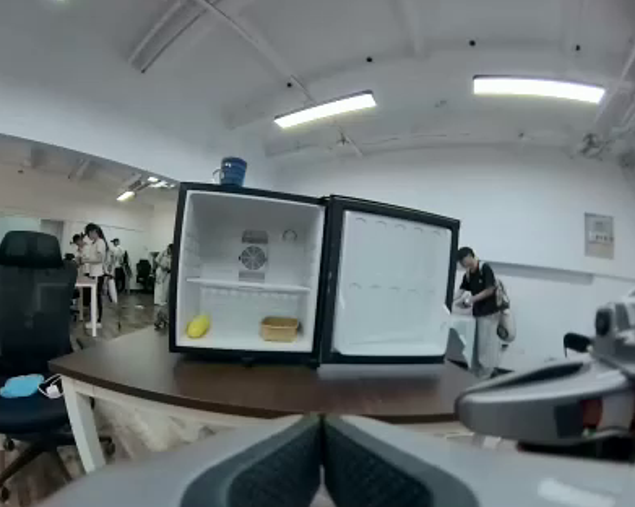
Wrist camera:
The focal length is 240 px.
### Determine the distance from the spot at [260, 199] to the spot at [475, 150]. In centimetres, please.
369.9

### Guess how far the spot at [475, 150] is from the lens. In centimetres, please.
313.0

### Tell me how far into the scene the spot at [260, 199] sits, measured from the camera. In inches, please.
26.2

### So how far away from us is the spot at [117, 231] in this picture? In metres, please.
4.423

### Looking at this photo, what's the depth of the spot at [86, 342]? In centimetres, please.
229.3

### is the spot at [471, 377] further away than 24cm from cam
Yes

